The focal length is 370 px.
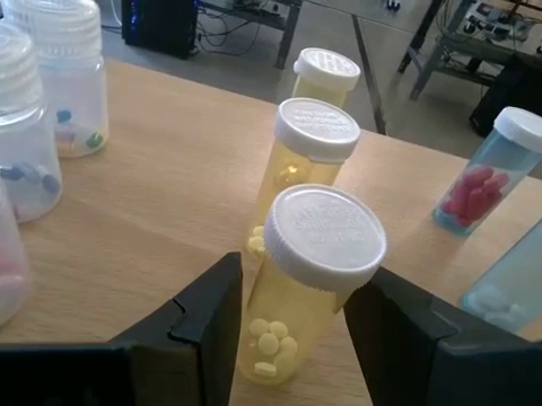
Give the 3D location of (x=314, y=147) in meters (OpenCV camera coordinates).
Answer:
(0.012, -0.016, 0.105)

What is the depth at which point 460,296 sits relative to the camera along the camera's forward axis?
16.2 cm

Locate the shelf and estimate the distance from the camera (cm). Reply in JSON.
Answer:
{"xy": [154, 215], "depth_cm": 15.2}

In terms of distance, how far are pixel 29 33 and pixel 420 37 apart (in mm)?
3588

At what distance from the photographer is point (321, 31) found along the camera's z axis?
352.0 cm

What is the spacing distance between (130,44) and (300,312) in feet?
9.352

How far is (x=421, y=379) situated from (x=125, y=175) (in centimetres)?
14.5

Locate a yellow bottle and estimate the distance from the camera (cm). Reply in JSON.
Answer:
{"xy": [306, 287], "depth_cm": 7.2}

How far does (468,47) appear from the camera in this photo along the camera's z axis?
2.670 m

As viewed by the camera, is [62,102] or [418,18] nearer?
[62,102]

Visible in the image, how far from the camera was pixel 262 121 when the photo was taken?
229 mm

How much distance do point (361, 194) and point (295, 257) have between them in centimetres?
13.8

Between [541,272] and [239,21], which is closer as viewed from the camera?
[541,272]

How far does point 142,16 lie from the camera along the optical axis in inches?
93.54

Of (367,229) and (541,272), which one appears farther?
(541,272)

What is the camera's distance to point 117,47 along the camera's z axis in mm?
2455

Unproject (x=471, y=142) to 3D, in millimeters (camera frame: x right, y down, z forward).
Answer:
(1397, -422, 2577)

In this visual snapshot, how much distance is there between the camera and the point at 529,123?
16.1 centimetres

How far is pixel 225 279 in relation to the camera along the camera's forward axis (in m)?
0.084
